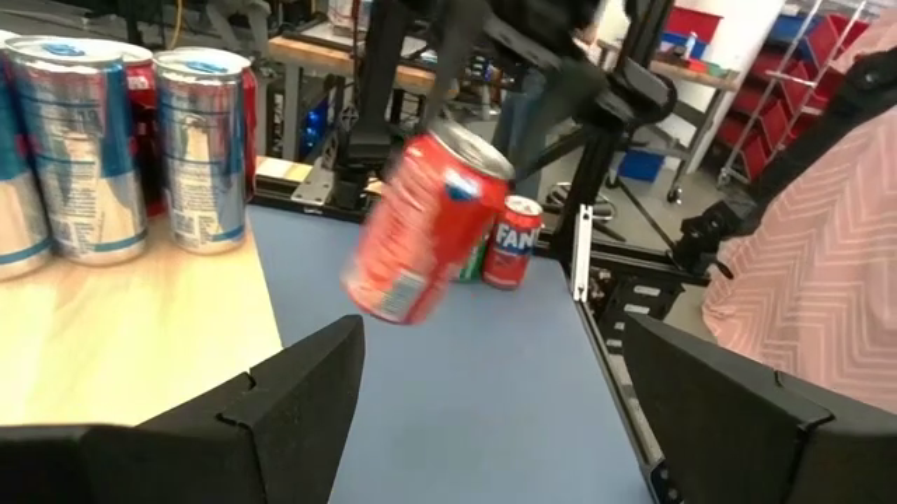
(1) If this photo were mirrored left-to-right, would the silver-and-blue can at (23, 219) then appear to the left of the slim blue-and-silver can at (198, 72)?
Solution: No
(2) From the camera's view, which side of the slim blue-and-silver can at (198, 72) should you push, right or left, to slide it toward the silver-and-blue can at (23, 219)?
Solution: Right
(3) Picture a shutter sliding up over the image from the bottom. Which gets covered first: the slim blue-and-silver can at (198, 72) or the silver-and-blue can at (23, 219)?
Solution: The silver-and-blue can
